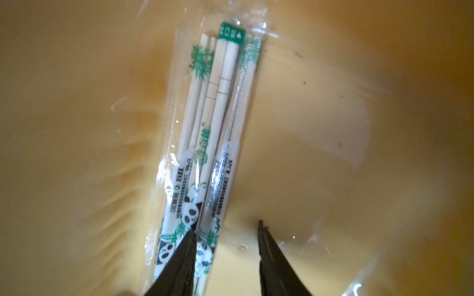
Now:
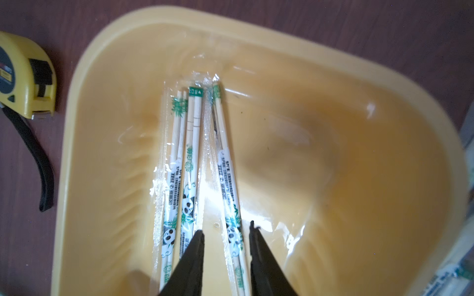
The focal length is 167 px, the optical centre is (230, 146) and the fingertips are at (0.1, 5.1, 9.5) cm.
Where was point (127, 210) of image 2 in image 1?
[116, 218]
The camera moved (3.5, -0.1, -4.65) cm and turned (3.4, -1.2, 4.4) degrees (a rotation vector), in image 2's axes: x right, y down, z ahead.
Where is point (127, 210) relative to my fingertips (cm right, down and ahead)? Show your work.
Same point in image 1: (116, 218)
Lens distortion: small
With the camera's turn undone = (116, 218) rotated by (-3.4, 1.2, -4.4) degrees = (124, 238)
Disparity in y = 238 - 210 = 28 px
Pixels from centre = 238 - 146 = 92 px
Depth = (focal length * move down - pixels from centre * move ahead) / disparity = (167 * (-0.1) - 92 * (-4.65)) / 28 = (-16.7 - (-427.8)) / 28 = 411.1 / 28 = 14.7 cm
Right of the camera: about -9.2 cm
Down from the camera: about 5.2 cm
Offset = (right, down, depth) - fingertips = (-9.2, 5.2, 14.7) - (0.1, 5.1, 9.5) = (-9.3, 0.1, 5.2) cm
Between the fingers? no
